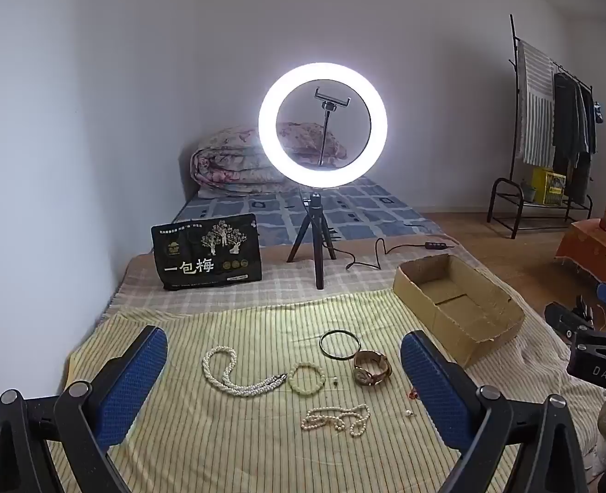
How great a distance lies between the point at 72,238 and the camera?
1.351ft

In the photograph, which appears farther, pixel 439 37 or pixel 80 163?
pixel 439 37

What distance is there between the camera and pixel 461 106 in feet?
5.59

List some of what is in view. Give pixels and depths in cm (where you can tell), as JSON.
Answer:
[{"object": "black snack bag", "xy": [208, 252], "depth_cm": 59.3}, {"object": "lit ring light", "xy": [322, 126]}]

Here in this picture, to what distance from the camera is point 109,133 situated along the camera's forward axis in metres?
0.55

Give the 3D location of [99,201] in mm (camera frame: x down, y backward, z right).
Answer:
(-104, -518, -459)

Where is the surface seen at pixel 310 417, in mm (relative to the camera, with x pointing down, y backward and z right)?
(225, -328, 14)

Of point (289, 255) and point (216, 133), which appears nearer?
point (289, 255)

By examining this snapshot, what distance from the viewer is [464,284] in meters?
0.57

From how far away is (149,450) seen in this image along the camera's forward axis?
0.25 meters

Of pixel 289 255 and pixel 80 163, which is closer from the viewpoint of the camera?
pixel 80 163

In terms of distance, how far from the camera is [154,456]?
247 millimetres

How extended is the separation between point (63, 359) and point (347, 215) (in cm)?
100.5

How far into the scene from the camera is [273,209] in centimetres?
112.7

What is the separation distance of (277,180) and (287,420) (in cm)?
114.3

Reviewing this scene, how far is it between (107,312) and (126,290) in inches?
3.68

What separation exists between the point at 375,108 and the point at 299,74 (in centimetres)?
16.3

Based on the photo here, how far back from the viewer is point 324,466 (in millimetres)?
264
